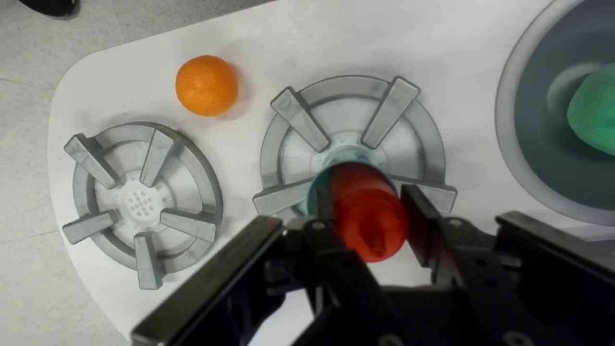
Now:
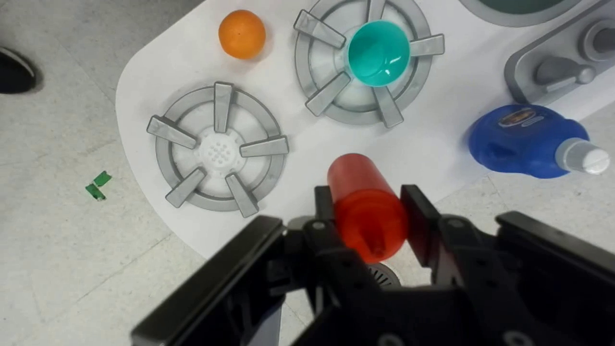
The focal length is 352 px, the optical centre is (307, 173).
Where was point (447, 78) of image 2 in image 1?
hidden
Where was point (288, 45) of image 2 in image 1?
[265, 117]
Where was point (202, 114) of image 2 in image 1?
[139, 152]
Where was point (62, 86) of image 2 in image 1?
[93, 29]
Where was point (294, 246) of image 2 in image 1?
on the gripper
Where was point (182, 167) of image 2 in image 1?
[101, 198]
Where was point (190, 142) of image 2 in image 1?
[108, 182]
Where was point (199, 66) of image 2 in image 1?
[156, 97]
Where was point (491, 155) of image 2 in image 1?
out of view
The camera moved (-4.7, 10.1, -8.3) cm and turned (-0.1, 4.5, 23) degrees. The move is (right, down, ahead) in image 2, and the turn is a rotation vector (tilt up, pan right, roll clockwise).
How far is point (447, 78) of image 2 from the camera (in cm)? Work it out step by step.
Same point in image 1: hidden, so can't triangulate
Depth by eye ≈ 35.0 cm
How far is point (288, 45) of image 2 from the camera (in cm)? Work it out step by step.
Same point in image 1: (265, 117)
Lens distortion: small
With the camera's turn undone = (265, 117) rotated by (0.1, -4.5, -23) degrees = (218, 142)
Parallax in y = 142 - 45 = 97 px
Pixels from centre = 142 - 173 = -31 px
Depth = (focal length × move down - pixels from centre × move ahead) / parallax = (352 × 10.1 - (-31) × (-8.3)) / 97 = (3555.2 - 257.3) / 97 = 3297.9 / 97 = 34.0 cm
